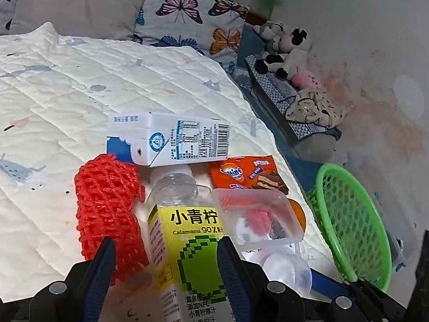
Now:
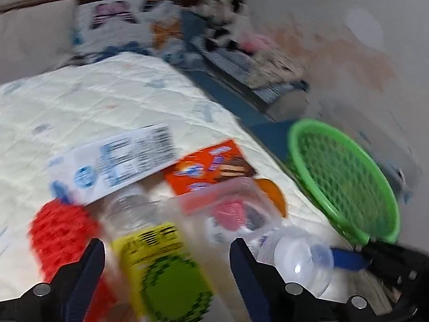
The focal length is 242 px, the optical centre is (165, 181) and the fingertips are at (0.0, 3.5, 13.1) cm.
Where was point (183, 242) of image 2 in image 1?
[222, 228]
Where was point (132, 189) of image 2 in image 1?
[185, 169]
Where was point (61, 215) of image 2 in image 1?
[117, 168]
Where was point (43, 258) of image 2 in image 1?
[88, 203]
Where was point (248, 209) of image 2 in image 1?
[274, 221]
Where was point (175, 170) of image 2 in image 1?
[220, 167]
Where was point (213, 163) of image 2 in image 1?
[253, 172]
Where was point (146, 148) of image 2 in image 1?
[207, 137]
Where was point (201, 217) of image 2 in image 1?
[234, 214]
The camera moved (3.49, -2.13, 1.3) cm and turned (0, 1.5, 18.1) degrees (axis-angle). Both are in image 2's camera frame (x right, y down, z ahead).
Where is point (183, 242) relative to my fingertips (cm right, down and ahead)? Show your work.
Same point in image 1: (222, 228)
Lens distortion: small
Without the rotation = (222, 228) rotated by (0, -1.5, -18.1) degrees = (227, 209)
Shift in x = 227 - 183 = 44 px
Pixels from centre = 227 - 165 = 62 px
Depth = (focal length × move right - pixels from centre × move ahead) / shift = (242 × 3.49 - 62 × 1.3) / 44 = (844.58 - 80.6) / 44 = 763.98 / 44 = 17.4 cm
Right of the camera = (x - centre x) × depth / focal length = (183 - 165) × 17.4 / 242 = 1.3 cm
Down from the camera = (y - centre y) × depth / focal length = (242 - 181) × 17.4 / 242 = 4.4 cm
Offset = (right, down, depth) - fingertips = (1.3, 4.4, 17.4) - (0.0, 3.5, 13.1) = (1.3, 0.9, 4.3) cm
Between the fingers? no
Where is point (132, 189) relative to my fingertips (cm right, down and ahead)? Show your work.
Same point in image 1: (185, 169)
Lens distortion: small
Without the rotation = (185, 169) rotated by (0, -1.5, -18.1) degrees = (174, 164)
Shift in x = 174 - 132 = 42 px
Pixels from centre = 174 - 165 = 9 px
Depth = (focal length × move right - pixels from centre × move ahead) / shift = (242 × 3.49 - 9 × 1.3) / 42 = (844.58 - 11.7) / 42 = 832.88 / 42 = 19.8 cm
Right of the camera = (x - centre x) × depth / focal length = (132 - 165) × 19.8 / 242 = -2.7 cm
Down from the camera = (y - centre y) × depth / focal length = (189 - 181) × 19.8 / 242 = 0.7 cm
Offset = (right, down, depth) - fingertips = (-2.7, 0.7, 19.8) - (0.0, 3.5, 13.1) = (-2.7, -2.8, 6.7) cm
Between the fingers? no
